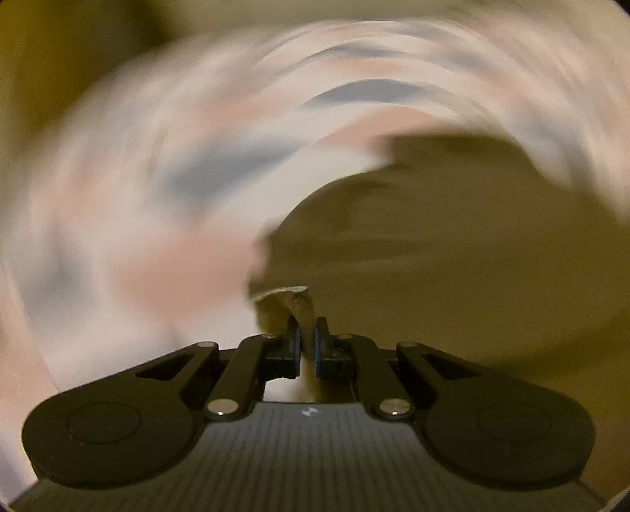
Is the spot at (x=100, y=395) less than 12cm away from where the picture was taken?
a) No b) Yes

b)

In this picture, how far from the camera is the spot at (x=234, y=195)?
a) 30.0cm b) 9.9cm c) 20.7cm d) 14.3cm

a)

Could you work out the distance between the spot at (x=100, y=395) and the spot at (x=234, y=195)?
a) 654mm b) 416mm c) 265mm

c)

